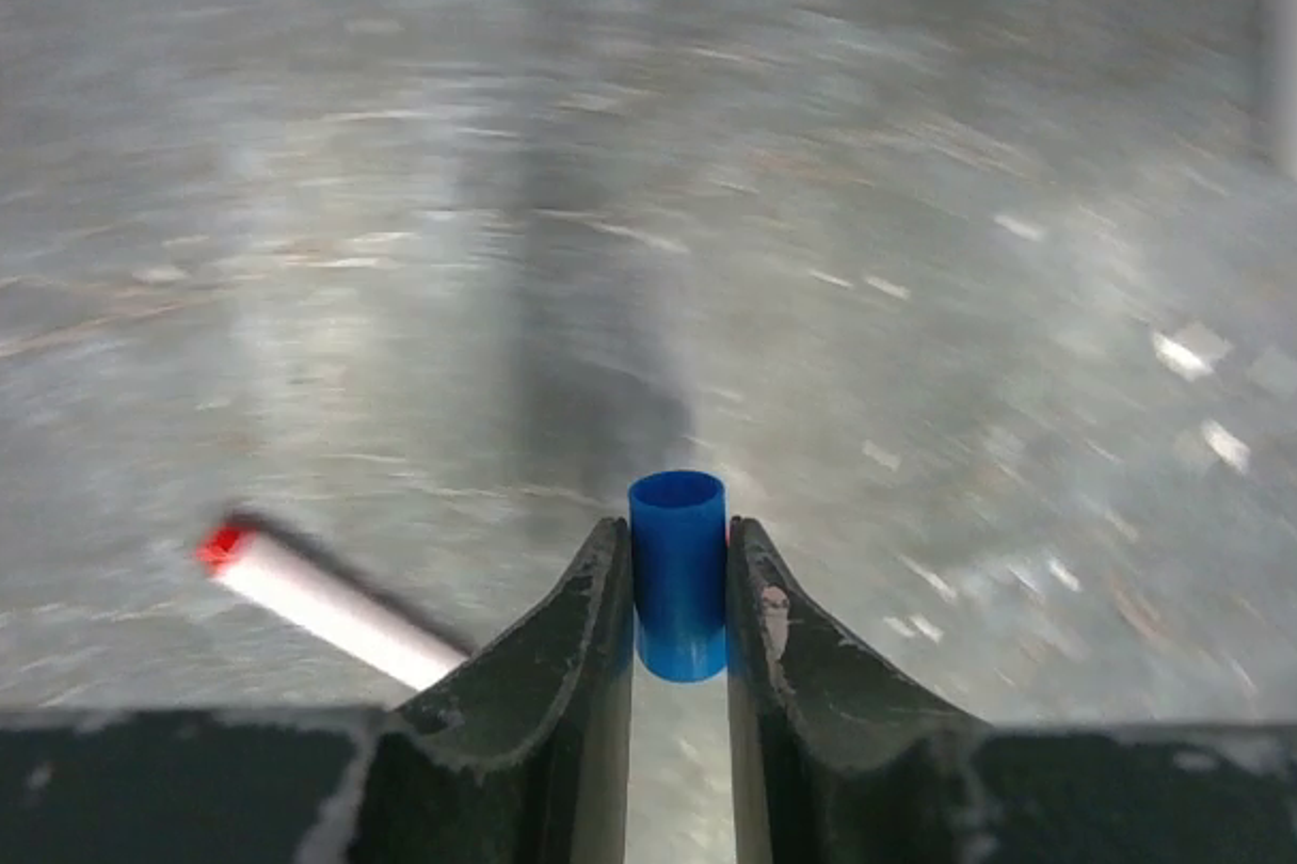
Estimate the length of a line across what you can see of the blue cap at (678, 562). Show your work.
Actual size ~ 3.2 cm
Endpoints: (678, 472), (678, 681)
Size in the image = 681 - 472 = 209 px
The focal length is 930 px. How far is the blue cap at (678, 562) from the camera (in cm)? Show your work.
Distance from the camera = focal length * actual size / size in the image = 930 * 3.2 / 209 = 14.2 cm
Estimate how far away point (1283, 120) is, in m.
0.16
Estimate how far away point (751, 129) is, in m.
0.15
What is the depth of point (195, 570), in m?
0.16
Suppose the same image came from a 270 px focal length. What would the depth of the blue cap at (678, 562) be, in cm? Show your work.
Distance from the camera = focal length * actual size / size in the image = 270 * 3.2 / 209 = 4.1 cm
